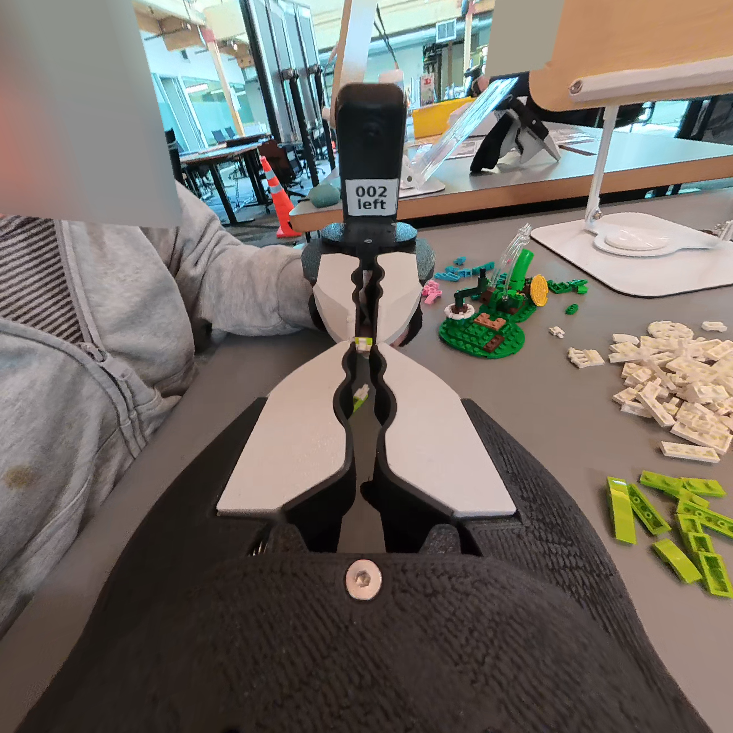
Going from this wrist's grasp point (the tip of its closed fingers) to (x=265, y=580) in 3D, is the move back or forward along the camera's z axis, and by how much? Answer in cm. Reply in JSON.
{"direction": "back", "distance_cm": 9.5}

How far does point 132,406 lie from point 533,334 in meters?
0.343

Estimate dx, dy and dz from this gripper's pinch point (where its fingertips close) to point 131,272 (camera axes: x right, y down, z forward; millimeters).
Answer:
(-181, -65, 92)

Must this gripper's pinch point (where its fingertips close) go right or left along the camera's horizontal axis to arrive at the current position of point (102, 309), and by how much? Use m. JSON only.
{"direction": "left", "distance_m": 0.182}

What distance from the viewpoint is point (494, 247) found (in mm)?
446

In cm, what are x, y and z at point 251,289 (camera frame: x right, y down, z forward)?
(-12.5, -8.4, 33.3)

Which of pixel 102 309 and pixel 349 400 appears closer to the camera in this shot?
pixel 349 400

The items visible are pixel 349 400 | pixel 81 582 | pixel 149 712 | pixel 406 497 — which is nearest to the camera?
pixel 149 712

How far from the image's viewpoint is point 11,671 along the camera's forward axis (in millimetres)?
152

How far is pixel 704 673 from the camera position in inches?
4.66

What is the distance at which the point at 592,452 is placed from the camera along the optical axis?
7.57 inches

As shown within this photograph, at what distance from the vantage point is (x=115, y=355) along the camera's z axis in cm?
22.3

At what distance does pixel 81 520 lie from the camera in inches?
7.89

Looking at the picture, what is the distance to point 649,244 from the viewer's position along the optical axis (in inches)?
14.19

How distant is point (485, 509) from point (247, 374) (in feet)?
0.932

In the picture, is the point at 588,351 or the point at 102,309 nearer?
the point at 102,309

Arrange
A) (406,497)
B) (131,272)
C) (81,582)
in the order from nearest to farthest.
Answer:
(406,497), (81,582), (131,272)

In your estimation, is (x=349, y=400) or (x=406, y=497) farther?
(x=349, y=400)

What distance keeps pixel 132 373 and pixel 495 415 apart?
0.269 metres

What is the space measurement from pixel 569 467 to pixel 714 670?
3.49 inches

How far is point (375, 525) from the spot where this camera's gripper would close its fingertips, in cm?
10.6

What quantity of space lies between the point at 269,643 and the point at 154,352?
0.877 feet

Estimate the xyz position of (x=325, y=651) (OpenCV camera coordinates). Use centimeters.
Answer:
(-0.6, 3.9, 4.3)

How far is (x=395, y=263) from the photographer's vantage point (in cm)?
19.9

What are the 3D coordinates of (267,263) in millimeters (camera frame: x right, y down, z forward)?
(-106, -110, 330)

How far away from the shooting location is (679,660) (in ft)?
0.400

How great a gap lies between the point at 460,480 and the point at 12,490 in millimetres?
223
